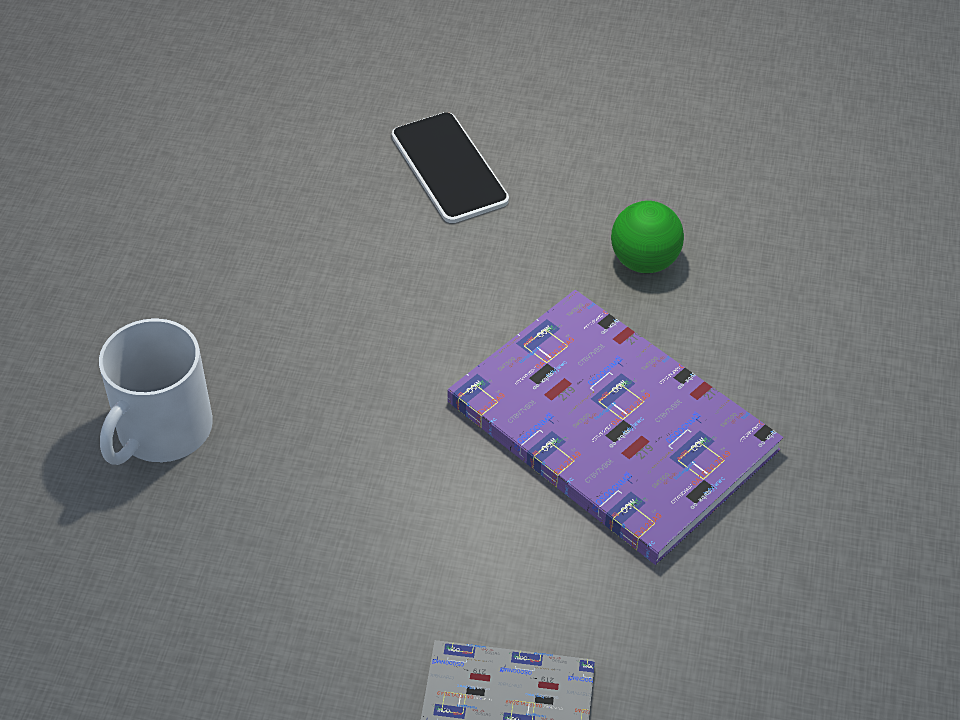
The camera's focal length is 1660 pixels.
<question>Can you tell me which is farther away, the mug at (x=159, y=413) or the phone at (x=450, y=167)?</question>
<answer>Of the mug at (x=159, y=413) and the phone at (x=450, y=167), the camera is farther from the phone.</answer>
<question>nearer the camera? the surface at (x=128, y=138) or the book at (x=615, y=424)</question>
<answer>Between the surface at (x=128, y=138) and the book at (x=615, y=424), the one that comes first in depth is the book at (x=615, y=424).</answer>
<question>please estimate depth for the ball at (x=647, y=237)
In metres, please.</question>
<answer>From where the picture was taken, the ball at (x=647, y=237) is about 1.50 m away.</answer>
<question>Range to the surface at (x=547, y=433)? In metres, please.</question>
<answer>The camera's distance to the surface at (x=547, y=433) comes out to 1.40 m.</answer>
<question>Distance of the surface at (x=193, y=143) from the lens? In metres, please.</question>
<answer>The camera is separated from the surface at (x=193, y=143) by 1.65 m.</answer>
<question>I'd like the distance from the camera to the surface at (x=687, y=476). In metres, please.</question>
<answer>The surface at (x=687, y=476) sits 1.38 m from the camera.</answer>
